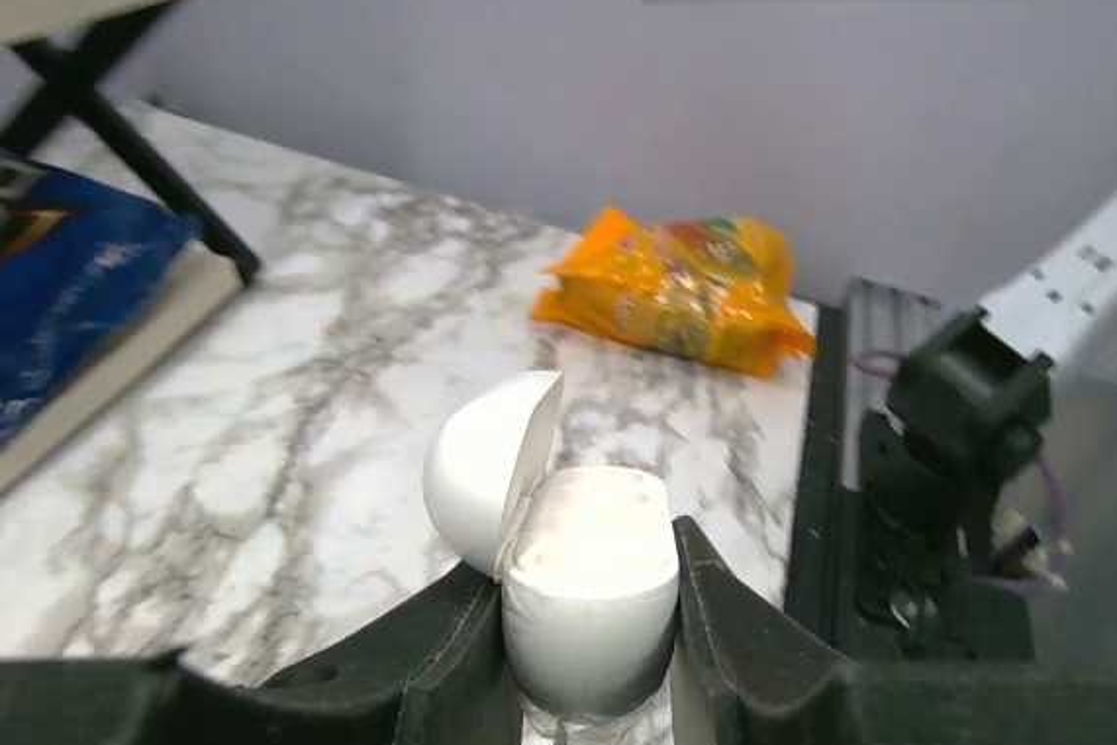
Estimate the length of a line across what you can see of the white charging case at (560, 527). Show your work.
Real span ≈ 4.7 cm
Edge pixels: (489, 393), (650, 696)
Apparent span = √((650 - 489)² + (696 - 393)²) = 343 px
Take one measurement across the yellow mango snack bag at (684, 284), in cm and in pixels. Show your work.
Real span ≈ 11.1 cm
Edge pixels: (667, 352), (701, 221)
Apparent span = √((701 - 667)² + (352 - 221)²) = 135 px
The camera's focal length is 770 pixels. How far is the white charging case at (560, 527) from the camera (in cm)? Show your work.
Distance = focal length · real span / apparent span = 770 · 4.7 / 343 = 10.6 cm
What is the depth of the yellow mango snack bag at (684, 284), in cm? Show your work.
Distance = focal length · real span / apparent span = 770 · 11.1 / 135 = 63.3 cm
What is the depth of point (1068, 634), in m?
0.49
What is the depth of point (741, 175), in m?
0.71
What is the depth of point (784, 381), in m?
0.63
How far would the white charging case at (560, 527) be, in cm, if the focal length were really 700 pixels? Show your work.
Distance = focal length · real span / apparent span = 700 · 4.7 / 343 = 9.6 cm
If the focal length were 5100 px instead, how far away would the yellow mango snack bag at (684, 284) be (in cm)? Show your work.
Distance = focal length · real span / apparent span = 5100 · 11.1 / 135 = 419.3 cm
